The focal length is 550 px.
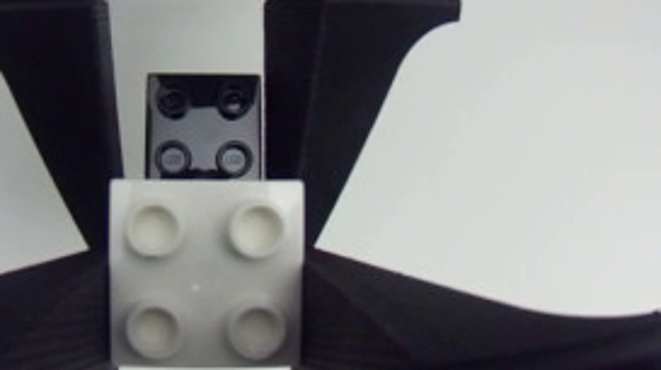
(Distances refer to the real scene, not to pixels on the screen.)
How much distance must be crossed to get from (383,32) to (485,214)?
25.4 cm

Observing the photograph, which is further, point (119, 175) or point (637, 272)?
point (637, 272)

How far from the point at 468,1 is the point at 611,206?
19.7 cm

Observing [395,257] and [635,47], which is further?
[635,47]

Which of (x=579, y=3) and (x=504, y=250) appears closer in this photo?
(x=504, y=250)

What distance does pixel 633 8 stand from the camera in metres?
0.478

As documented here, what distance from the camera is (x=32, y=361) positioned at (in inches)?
1.99

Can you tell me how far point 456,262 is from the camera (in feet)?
1.051

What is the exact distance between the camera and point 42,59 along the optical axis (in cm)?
8.5

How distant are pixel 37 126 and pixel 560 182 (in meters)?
0.346

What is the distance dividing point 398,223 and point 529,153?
115 mm

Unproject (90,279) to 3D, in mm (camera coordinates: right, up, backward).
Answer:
(-35, -15, -77)

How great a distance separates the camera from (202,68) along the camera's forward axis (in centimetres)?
34.2

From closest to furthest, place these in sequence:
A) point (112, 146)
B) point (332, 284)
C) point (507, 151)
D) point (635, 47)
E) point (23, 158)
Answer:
point (332, 284) → point (112, 146) → point (23, 158) → point (507, 151) → point (635, 47)

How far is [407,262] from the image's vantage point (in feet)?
1.031

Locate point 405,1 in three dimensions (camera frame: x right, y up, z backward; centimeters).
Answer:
(1.5, 3.5, -10.3)

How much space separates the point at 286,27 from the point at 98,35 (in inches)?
1.74

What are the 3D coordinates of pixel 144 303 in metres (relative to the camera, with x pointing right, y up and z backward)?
(-0.029, -0.020, -0.085)

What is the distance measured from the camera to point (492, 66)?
396 millimetres

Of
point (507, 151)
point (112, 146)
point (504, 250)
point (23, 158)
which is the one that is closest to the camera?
point (112, 146)

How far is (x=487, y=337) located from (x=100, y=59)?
0.252 feet

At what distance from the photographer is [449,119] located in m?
0.365

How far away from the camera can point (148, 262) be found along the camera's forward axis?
3.44 inches
